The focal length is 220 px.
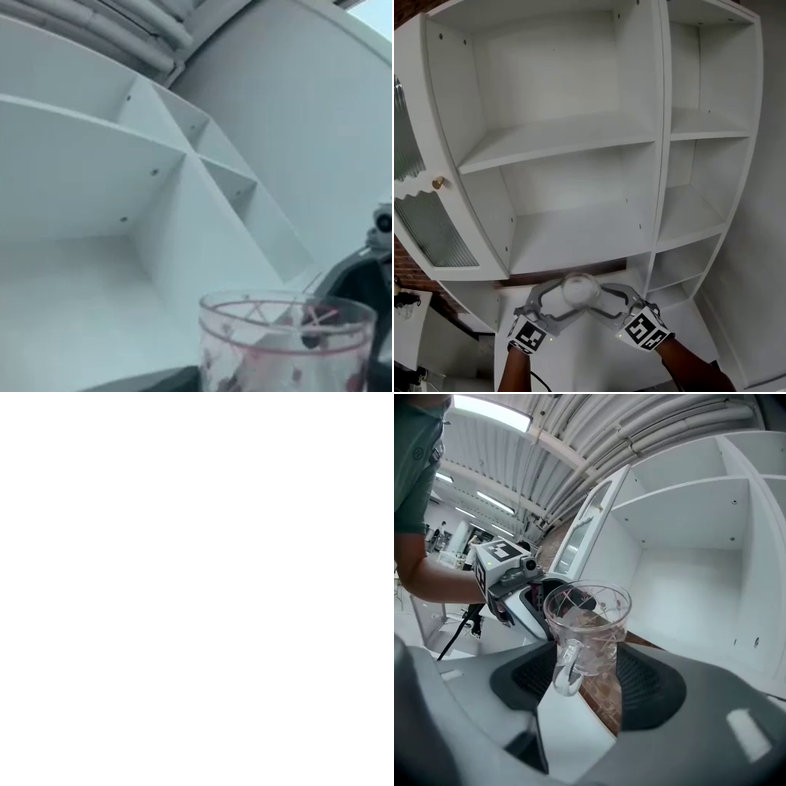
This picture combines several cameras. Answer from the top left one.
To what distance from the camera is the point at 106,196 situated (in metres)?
0.46

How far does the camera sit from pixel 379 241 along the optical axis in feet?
0.48

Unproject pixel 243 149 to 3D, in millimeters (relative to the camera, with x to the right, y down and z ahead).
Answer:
(234, -244, 1144)

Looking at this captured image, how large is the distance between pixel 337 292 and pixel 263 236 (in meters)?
0.52

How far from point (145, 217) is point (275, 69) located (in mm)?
1103

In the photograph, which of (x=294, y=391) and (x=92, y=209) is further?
(x=92, y=209)

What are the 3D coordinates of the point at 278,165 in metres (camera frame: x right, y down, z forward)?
(0.377, -0.157, 1.007)

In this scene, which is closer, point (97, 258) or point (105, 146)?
point (105, 146)

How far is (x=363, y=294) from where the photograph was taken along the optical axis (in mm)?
143

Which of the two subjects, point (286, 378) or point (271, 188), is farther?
point (271, 188)

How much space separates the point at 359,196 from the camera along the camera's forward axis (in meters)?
0.75

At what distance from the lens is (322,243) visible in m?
0.81

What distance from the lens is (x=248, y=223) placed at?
69.9 centimetres

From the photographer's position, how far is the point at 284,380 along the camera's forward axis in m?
0.05

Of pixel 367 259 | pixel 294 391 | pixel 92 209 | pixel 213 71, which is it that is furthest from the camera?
pixel 213 71

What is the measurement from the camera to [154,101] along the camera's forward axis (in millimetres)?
584

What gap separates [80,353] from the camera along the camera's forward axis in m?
0.31

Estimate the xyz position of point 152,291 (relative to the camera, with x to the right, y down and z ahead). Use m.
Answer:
(-0.109, 0.210, 0.484)

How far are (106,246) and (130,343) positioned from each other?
22.5 centimetres

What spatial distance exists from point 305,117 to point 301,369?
1.13m

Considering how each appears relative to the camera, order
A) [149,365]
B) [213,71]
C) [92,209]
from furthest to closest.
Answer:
[213,71] > [92,209] > [149,365]

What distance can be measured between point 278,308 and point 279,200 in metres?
0.93

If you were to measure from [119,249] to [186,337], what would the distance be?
0.26 metres
